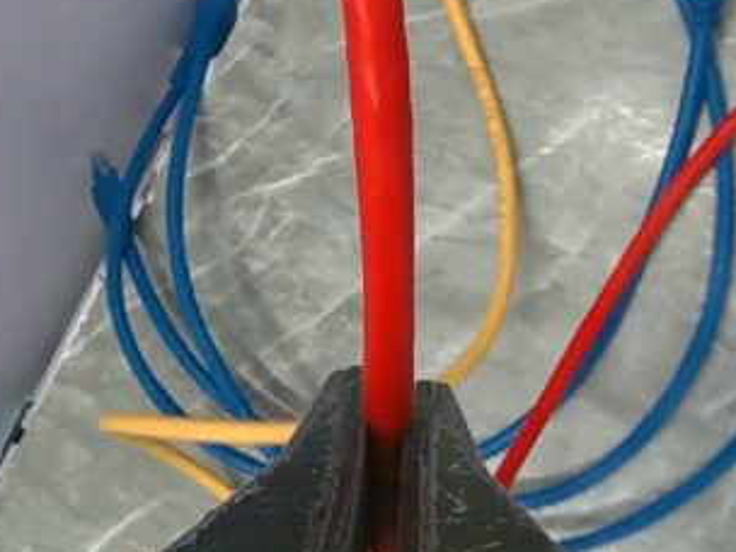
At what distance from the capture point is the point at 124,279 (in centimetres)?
40.9

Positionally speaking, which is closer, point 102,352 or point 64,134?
point 64,134

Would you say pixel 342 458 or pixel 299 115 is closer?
pixel 342 458

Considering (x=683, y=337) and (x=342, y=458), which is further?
(x=683, y=337)

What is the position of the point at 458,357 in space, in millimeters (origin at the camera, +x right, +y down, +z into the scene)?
(32, 28, 357)

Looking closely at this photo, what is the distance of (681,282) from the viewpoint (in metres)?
0.326

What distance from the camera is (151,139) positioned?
39.8cm

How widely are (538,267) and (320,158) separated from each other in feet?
0.289

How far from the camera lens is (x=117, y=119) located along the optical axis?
0.401 meters

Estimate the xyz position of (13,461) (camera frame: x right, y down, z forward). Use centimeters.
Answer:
(-14.4, 7.6, 43.8)

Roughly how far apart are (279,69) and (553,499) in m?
0.179

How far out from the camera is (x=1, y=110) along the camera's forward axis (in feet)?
1.160

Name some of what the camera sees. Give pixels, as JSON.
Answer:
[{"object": "red cable", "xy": [383, 177]}]

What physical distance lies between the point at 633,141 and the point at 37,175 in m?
0.212

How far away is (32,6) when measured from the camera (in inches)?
13.33

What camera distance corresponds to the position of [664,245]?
12.89 inches

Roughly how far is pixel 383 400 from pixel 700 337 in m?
0.227

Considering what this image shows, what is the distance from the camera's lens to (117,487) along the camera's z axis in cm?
41.7
